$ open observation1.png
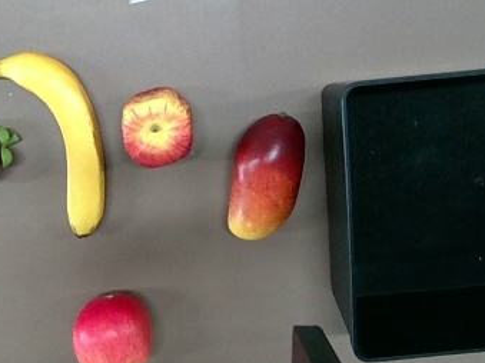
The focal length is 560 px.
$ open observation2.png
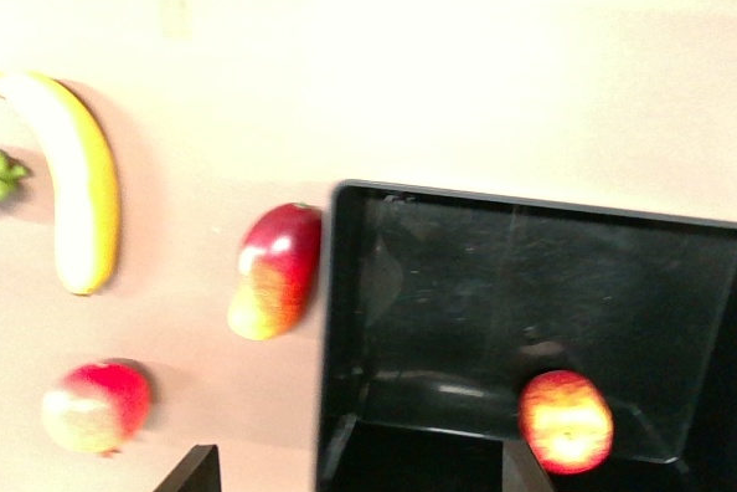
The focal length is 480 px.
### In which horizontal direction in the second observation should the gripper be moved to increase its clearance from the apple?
left

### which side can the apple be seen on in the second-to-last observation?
left

